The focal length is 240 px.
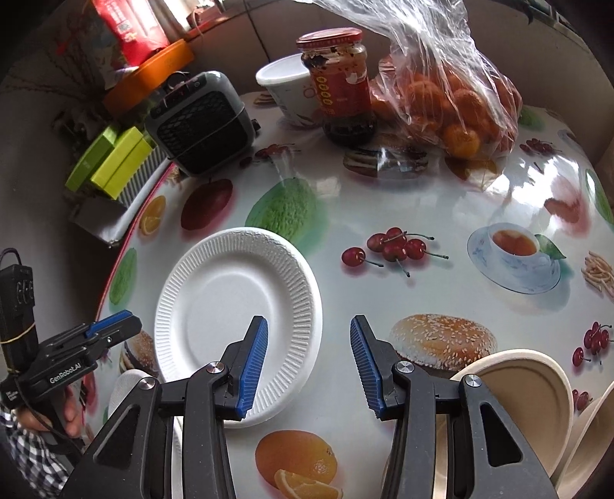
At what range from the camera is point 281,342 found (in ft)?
0.560

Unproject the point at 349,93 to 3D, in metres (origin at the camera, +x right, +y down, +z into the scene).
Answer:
(0.042, -0.166, 0.188)

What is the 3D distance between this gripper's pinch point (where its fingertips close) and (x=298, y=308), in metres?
0.043

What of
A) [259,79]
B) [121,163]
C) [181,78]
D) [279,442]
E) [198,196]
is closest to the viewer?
[279,442]

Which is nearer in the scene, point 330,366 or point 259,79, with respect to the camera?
point 330,366

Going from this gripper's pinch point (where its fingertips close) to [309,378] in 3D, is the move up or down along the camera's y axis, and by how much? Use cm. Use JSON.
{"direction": "down", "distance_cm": 5.0}

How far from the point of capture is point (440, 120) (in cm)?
18.2

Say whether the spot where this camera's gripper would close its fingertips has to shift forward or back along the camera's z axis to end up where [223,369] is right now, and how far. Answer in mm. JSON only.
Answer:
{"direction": "back", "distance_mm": 55}

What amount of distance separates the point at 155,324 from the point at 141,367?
0.073 meters

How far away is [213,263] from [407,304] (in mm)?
177

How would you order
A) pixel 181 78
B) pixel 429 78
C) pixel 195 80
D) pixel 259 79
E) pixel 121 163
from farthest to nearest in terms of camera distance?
1. pixel 181 78
2. pixel 121 163
3. pixel 259 79
4. pixel 195 80
5. pixel 429 78

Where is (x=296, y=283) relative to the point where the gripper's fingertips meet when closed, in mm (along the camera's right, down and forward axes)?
(-9, -20, 49)

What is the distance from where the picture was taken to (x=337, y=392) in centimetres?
15.0

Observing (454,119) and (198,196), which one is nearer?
(454,119)

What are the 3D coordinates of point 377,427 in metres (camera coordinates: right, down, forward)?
(0.050, 0.116, 0.130)

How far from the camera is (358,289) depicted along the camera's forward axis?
0.179 m

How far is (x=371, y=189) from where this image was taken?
215 millimetres

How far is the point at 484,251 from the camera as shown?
158mm

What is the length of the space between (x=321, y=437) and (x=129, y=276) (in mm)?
319

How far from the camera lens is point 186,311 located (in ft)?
0.687

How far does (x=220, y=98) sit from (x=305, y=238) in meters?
0.195

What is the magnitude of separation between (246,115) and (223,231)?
167mm

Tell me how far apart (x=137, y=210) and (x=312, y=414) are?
48.8 centimetres

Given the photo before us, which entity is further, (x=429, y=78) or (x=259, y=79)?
(x=259, y=79)

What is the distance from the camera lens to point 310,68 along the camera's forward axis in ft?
0.567

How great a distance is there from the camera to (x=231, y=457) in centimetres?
14.3

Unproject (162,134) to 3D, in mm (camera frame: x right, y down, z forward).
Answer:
(-173, -152, 215)
